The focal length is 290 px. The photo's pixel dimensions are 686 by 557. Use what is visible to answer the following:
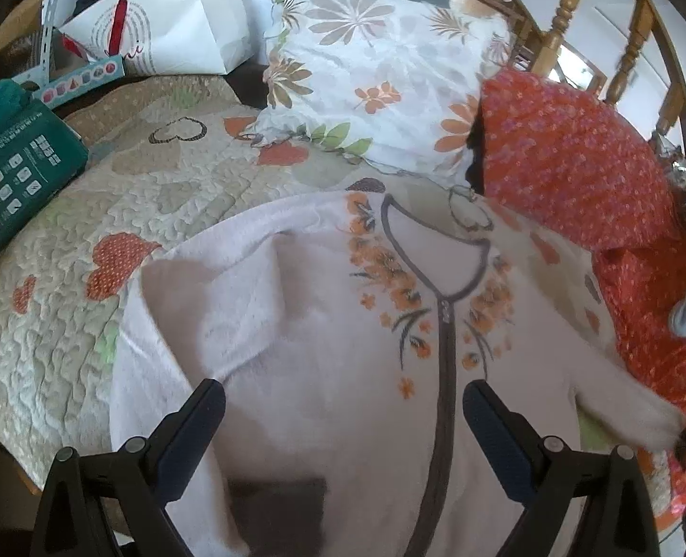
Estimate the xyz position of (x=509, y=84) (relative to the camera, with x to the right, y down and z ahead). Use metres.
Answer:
(0.335, -0.403, 0.431)

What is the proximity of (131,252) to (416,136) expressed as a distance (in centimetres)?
47.0

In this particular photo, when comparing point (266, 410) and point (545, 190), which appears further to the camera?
point (545, 190)

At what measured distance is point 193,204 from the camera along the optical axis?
32.2 cm

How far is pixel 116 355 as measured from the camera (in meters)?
0.155

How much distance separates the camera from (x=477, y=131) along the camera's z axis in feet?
1.723

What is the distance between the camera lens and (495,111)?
18.97 inches

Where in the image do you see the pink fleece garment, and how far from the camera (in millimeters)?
(328, 339), 261 millimeters

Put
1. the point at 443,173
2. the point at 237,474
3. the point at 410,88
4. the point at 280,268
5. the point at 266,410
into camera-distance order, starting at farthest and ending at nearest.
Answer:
the point at 443,173
the point at 410,88
the point at 280,268
the point at 266,410
the point at 237,474

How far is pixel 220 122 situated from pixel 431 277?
472 millimetres

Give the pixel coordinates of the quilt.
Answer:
(63, 322)

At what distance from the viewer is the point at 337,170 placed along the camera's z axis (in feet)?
1.514

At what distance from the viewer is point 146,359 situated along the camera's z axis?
160 mm

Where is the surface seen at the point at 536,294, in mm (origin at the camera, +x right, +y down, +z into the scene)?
(309, 21, 394)

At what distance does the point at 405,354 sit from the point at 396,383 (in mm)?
33

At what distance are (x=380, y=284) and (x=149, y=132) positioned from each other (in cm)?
48.1

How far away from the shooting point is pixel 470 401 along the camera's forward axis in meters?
0.100

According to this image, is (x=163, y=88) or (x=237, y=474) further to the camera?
(x=163, y=88)

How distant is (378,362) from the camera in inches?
10.13
